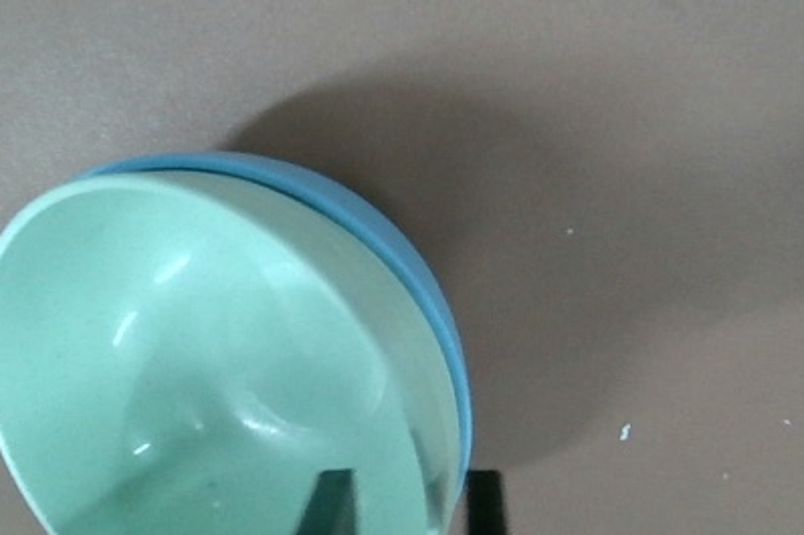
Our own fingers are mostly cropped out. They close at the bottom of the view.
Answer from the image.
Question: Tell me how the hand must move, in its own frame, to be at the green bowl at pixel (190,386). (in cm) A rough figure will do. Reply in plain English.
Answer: 7 cm to the left, 0 cm up and 7 cm forward to reach the green bowl at pixel (190,386).

